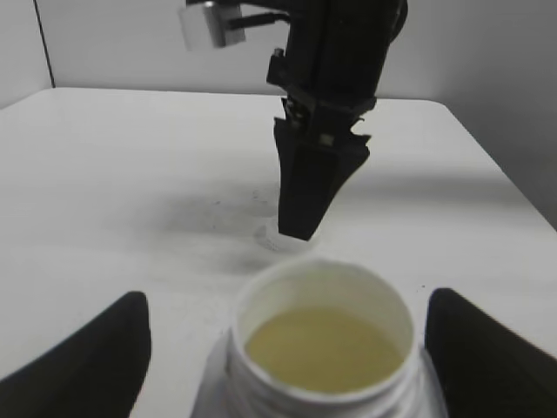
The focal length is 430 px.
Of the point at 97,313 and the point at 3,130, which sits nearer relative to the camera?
the point at 97,313

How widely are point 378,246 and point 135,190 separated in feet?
0.703

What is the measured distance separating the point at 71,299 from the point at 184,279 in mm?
66

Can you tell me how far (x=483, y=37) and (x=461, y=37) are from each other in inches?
1.11

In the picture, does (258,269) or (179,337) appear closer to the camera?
(179,337)

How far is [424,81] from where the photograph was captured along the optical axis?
625 millimetres

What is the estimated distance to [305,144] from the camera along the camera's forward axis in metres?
0.239

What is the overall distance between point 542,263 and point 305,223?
17.3 cm

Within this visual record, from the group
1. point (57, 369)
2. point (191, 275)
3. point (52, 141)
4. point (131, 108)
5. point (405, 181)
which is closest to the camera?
point (57, 369)

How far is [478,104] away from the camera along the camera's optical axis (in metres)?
0.632

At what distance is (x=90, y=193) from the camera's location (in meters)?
0.373

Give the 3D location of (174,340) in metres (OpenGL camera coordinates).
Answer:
(-0.056, -0.078, -0.231)

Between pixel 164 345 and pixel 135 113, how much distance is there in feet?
1.316

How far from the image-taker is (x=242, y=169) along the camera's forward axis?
421 millimetres

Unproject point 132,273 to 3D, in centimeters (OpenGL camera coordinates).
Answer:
(-9.5, -5.1, -27.9)

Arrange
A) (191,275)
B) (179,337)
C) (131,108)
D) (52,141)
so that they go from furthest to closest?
(131,108)
(52,141)
(191,275)
(179,337)

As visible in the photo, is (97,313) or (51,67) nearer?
(97,313)

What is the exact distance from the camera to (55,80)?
0.658m

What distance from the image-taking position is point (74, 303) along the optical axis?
0.833 feet

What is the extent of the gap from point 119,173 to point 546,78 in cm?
58.2

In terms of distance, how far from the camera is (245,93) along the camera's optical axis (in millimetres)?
655

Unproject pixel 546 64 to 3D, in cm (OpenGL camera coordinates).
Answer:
(37.0, 18.1, -59.7)

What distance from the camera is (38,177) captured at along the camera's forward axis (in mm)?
396
